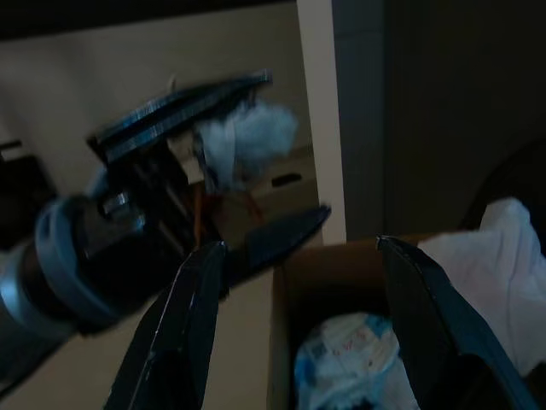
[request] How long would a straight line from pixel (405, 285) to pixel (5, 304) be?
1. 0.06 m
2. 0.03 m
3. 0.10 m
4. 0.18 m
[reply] 4
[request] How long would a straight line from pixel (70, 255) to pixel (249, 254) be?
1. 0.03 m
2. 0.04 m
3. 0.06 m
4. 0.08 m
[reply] 4
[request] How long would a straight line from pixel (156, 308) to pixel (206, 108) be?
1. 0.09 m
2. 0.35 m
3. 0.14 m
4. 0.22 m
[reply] 1
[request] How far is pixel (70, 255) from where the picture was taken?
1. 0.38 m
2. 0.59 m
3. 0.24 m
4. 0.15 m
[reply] 4
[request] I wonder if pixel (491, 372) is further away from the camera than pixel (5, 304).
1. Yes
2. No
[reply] 2
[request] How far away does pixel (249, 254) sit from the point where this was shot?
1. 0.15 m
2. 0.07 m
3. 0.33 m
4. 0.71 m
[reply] 1
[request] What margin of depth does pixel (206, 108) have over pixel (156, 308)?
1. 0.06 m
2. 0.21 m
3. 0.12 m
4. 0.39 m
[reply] 1
